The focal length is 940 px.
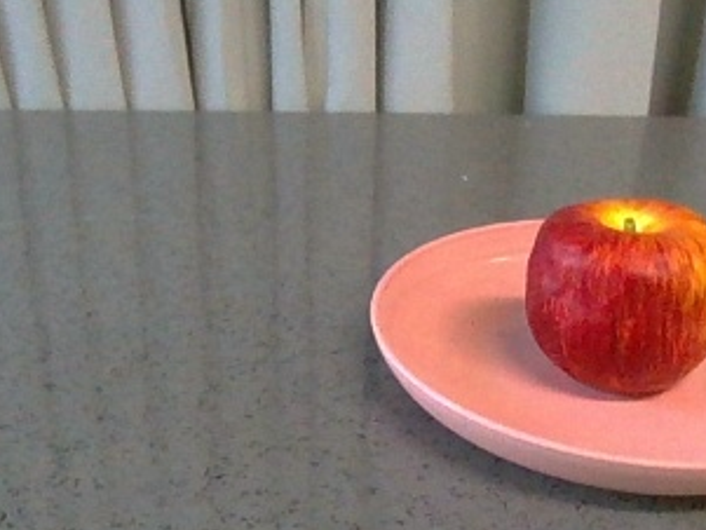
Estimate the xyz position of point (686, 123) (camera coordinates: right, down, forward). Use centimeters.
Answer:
(25.1, -10.6, 71.9)

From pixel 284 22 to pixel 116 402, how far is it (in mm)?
421

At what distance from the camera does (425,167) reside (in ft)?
2.018

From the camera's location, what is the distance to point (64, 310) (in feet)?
1.378

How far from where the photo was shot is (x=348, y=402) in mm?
350

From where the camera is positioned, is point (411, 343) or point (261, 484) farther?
point (411, 343)

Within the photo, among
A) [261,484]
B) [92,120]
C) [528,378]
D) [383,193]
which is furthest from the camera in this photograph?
[92,120]

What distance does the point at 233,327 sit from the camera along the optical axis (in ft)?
1.333

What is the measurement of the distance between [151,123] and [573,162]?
0.994ft

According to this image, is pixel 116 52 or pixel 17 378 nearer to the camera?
pixel 17 378

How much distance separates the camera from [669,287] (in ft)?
1.021

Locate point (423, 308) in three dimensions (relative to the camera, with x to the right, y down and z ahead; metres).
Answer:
(0.029, 0.019, 0.387)

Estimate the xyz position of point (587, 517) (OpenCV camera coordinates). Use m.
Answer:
(0.074, 0.079, 0.287)

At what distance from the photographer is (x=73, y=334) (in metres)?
0.401

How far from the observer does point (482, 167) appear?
617mm

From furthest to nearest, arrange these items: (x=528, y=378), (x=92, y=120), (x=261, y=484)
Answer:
(x=92, y=120) > (x=528, y=378) > (x=261, y=484)

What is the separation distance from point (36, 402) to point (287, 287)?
13.6 cm

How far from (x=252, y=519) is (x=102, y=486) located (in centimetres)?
5.4

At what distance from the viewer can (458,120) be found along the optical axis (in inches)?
28.25

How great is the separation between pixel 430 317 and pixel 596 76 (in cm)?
40.2

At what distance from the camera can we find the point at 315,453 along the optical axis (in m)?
0.319

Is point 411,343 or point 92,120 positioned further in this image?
point 92,120

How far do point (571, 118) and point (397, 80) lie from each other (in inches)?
5.33
